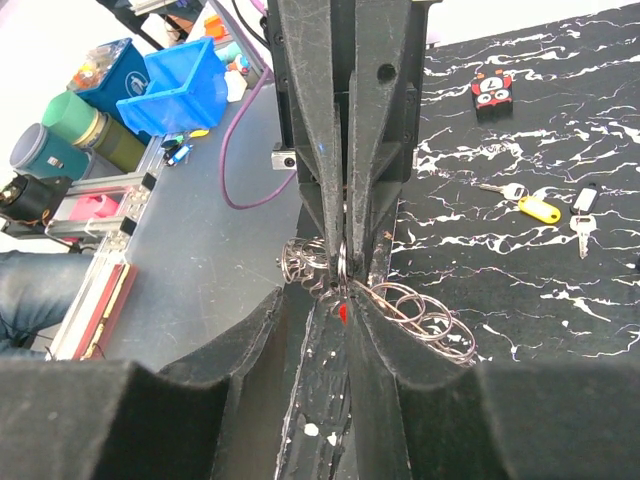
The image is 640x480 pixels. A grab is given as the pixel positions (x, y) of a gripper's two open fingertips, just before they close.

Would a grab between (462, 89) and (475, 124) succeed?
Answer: No

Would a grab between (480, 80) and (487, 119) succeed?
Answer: Yes

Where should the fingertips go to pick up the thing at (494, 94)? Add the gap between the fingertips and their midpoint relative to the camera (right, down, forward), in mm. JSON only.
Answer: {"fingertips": [[465, 103], [520, 90]], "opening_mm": 74, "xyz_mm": [251, -214, 567]}

